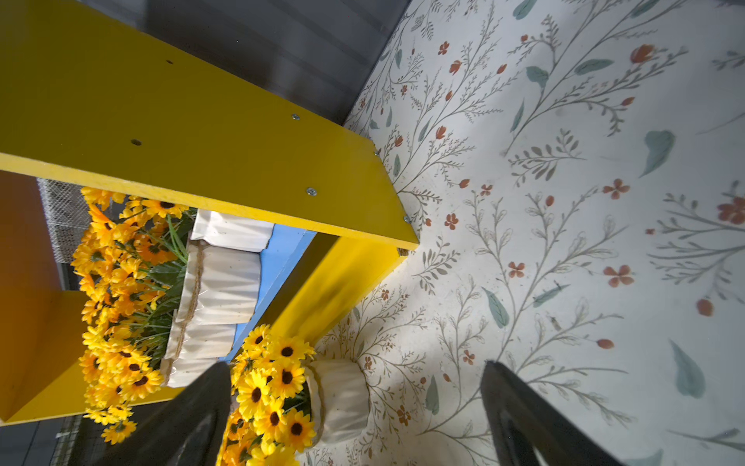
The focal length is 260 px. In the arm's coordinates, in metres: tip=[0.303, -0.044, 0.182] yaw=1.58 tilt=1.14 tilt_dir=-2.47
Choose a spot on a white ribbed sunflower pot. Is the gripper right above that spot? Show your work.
White ribbed sunflower pot: pixel (337, 387)
Spot straight below the gripper: (552, 354)
Offset right in the picture ≈ -0.228 m
Offset up in the picture ≈ -0.050 m
Picture right, in the arm's axes = (cos(yaw), sin(yaw)) = (cos(1.58), sin(1.58)) = (-0.009, 1.000)
Picture up, in the arm's axes = (-sin(yaw), cos(yaw)) = (-1.000, -0.009)
Move = offset right * picture right + offset up * picture up = -0.228 * (-0.009, 1.000) + (-0.050) * (-1.000, -0.009) = (0.052, -0.228) m
Goal = tip + move = (0.303, -0.044) + (0.052, -0.228) = (0.355, -0.272) m
Length of the move = sqrt(0.052^2 + (-0.228)^2) = 0.234 m
Lined up (within 0.02 m)? 0.234 >= 0.02, so no
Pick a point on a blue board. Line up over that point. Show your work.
Blue board: pixel (291, 240)
Spot straight below the gripper: (552, 354)
Offset right in the picture ≈ -0.162 m
Offset up in the picture ≈ 0.093 m
Picture right, in the arm's axes = (cos(yaw), sin(yaw)) = (cos(1.58), sin(1.58)) = (-0.009, 1.000)
Picture up, in the arm's axes = (-sin(yaw), cos(yaw)) = (-1.000, -0.009)
Move = offset right * picture right + offset up * picture up = -0.162 * (-0.009, 1.000) + 0.093 * (-1.000, -0.009) = (-0.092, -0.163) m
Goal = tip + move = (0.303, -0.044) + (-0.092, -0.163) = (0.211, -0.207) m
Length of the move = sqrt((-0.092)^2 + (-0.163)^2) = 0.187 m
Lined up already (within 0.02 m)? 0.187 >= 0.02, so no
